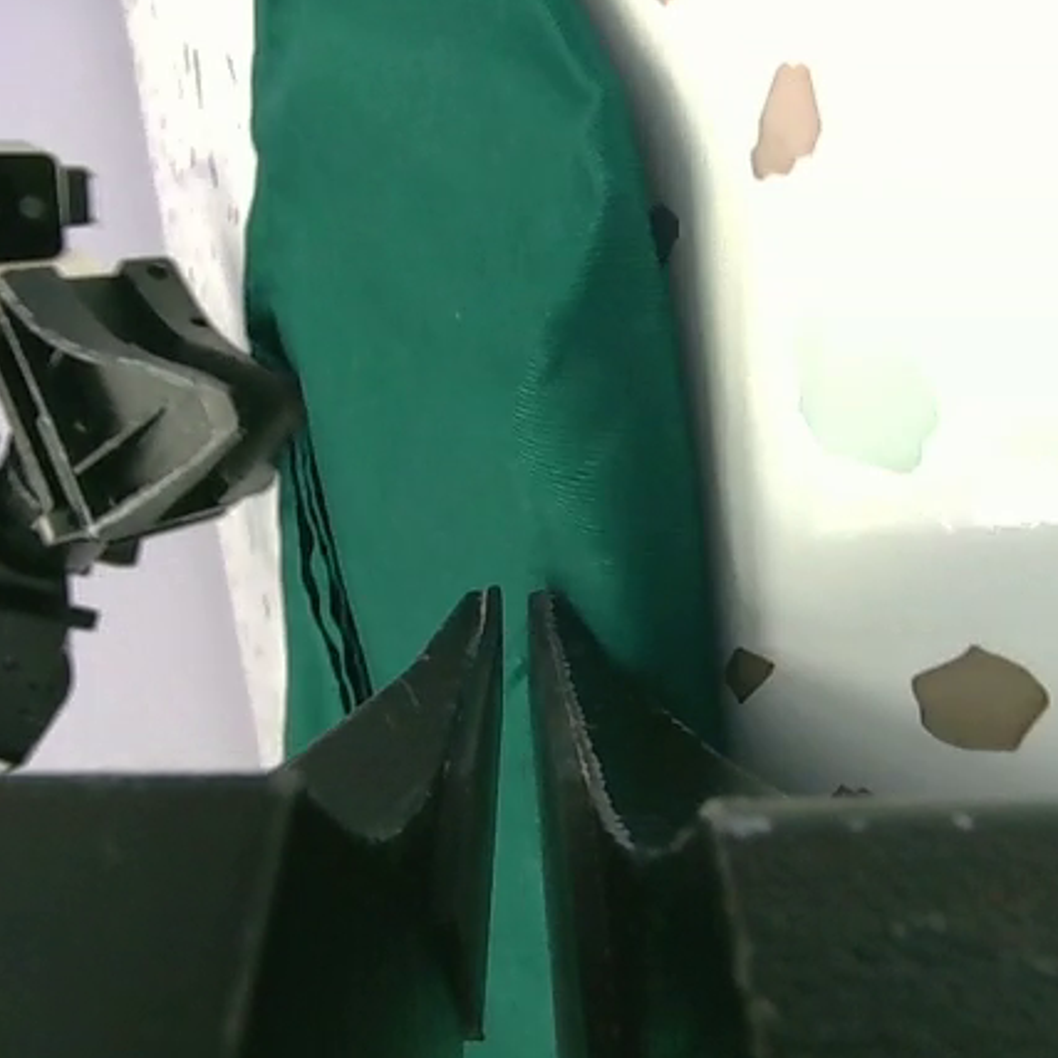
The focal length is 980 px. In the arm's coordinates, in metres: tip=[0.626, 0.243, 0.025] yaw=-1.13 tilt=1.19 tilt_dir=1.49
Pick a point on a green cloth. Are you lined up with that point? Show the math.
Green cloth: pixel (459, 288)
Spot straight below the gripper: (533, 604)
Error right in the image ≈ -0.027 m
Error up in the image ≈ 0.044 m
Image right, in the arm's axes = (cos(yaw), sin(yaw)) = (cos(-1.13), sin(-1.13)) = (0.427, -0.904)
Image up, in the arm's axes = (-sin(yaw), cos(yaw)) = (0.904, 0.427)
Move = error right × image right + error up × image up = -0.027 × (0.427, -0.904) + 0.044 × (0.904, 0.427) = (0.028, 0.043) m
Target = tip + move = (0.626, 0.243) + (0.028, 0.043) = (0.654, 0.286) m
Distance to move = √(0.028² + 0.043²) = 0.051 m
Lined up (within 0.02 m)? 0.051 ≥ 0.02, so no
